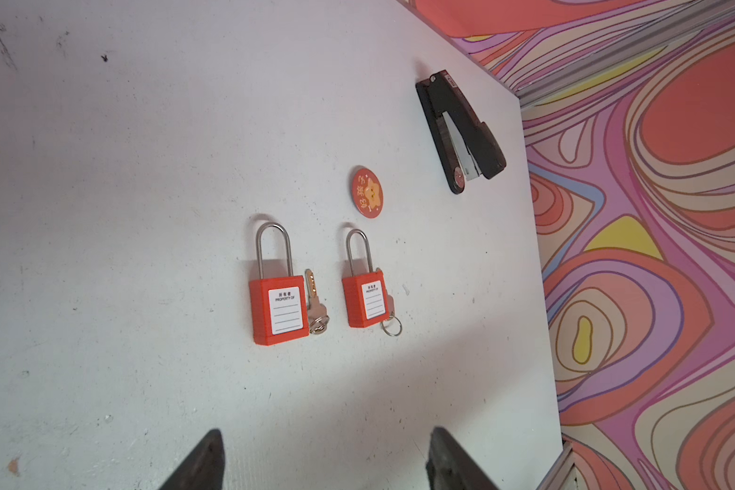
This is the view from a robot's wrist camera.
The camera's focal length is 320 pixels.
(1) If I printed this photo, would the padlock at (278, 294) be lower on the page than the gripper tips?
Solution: No.
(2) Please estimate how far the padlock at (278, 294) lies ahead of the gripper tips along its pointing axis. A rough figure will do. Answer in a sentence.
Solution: Projected onto the approach axis, the distance from the fingertips to the padlock at (278, 294) comes to 14 centimetres.
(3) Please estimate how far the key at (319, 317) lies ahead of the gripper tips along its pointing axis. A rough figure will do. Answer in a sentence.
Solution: Projected onto the approach axis, the distance from the fingertips to the key at (319, 317) comes to 17 centimetres.
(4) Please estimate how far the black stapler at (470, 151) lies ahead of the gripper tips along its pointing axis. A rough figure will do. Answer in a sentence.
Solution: Projected onto the approach axis, the distance from the fingertips to the black stapler at (470, 151) comes to 38 centimetres.
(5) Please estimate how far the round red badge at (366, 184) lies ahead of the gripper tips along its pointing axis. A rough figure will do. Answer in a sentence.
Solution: Projected onto the approach axis, the distance from the fingertips to the round red badge at (366, 184) comes to 27 centimetres.
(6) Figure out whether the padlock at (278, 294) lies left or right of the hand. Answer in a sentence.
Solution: Relative to my fingers, the padlock at (278, 294) is on my left.
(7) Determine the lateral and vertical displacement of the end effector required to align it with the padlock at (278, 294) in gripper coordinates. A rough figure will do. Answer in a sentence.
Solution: In the tool frame, pointing the fingers straight at the padlock at (278, 294) calls for a shift of 3 centimetres left and 3 centimetres down.
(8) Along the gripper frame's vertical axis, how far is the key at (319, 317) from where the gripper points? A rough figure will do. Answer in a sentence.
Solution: The up/down move of the end effector in its own frame that lines it up with the key at (319, 317) is 7 centimetres down.
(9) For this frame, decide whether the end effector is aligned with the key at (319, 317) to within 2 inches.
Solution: no
